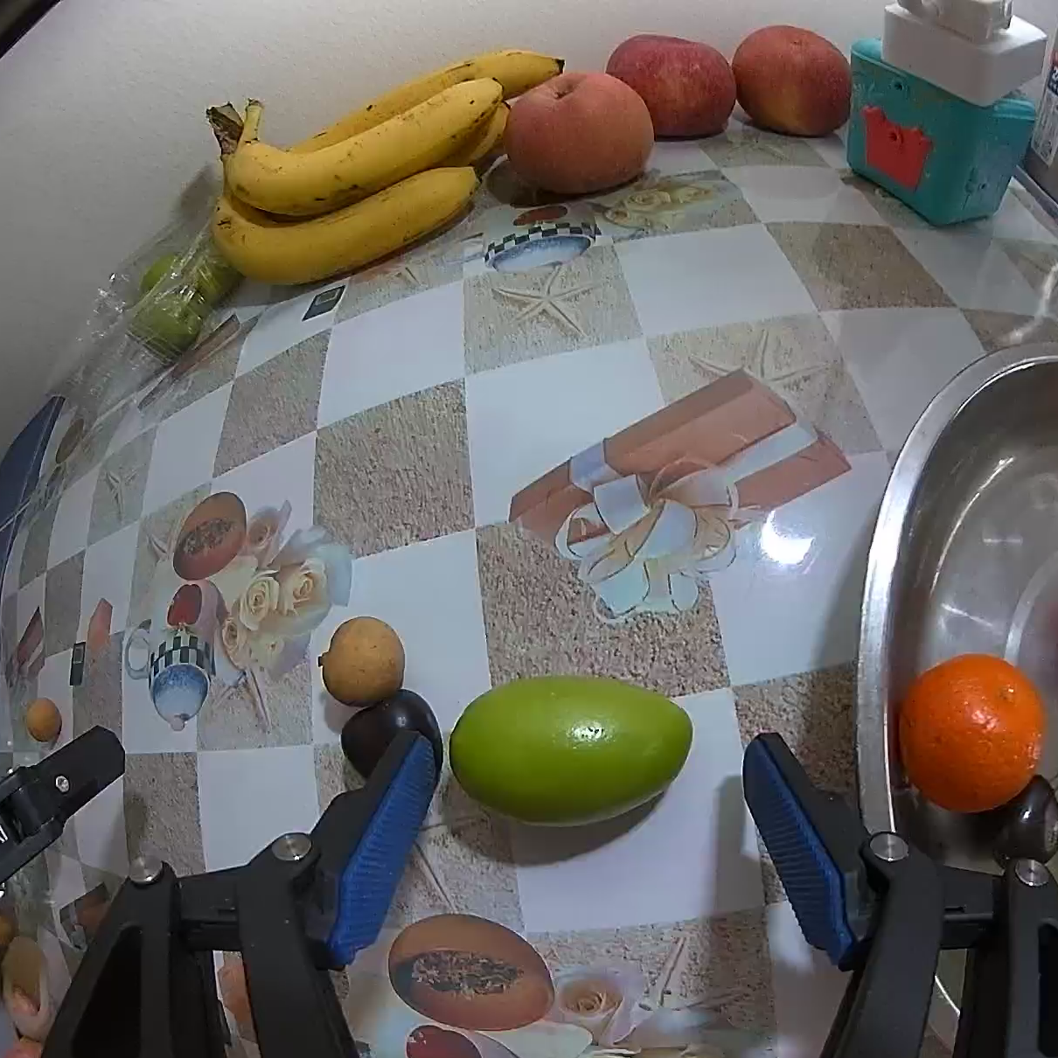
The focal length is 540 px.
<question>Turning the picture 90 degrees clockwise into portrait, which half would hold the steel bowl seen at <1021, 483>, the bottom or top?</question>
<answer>bottom</answer>
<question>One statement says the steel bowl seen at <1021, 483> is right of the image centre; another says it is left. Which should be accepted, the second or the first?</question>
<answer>the first</answer>
